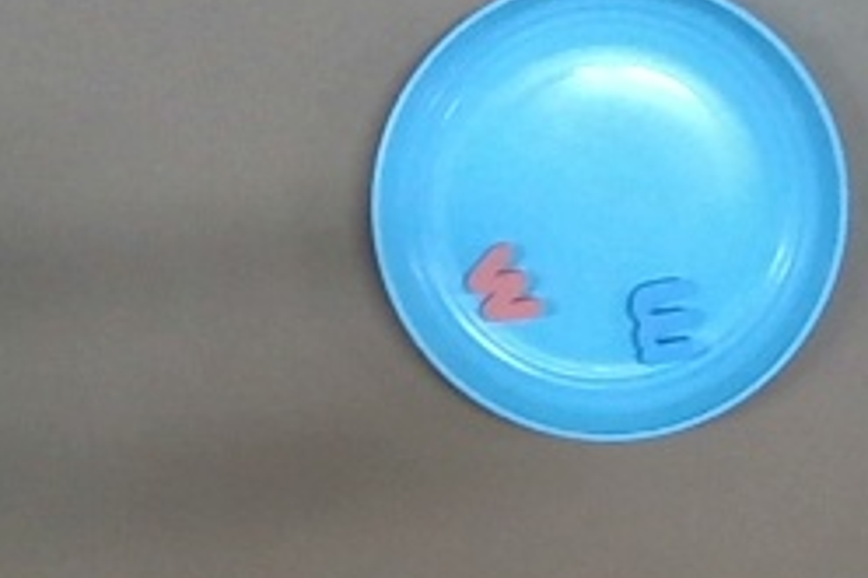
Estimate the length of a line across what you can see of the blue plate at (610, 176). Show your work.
Actual span: about 19.7 cm
Edges: (372, 206), (845, 206)
Apparent span = 845 - 372 = 473 px
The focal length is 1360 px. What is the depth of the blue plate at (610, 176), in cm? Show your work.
Distance from the camera = focal length * actual span / apparent span = 1360 * 19.7 / 473 = 56.6 cm
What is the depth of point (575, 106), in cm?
57.4
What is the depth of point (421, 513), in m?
0.62
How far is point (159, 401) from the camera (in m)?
0.61
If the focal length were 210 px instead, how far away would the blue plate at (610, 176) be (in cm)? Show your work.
Distance from the camera = focal length * actual span / apparent span = 210 * 19.7 / 473 = 8.7 cm
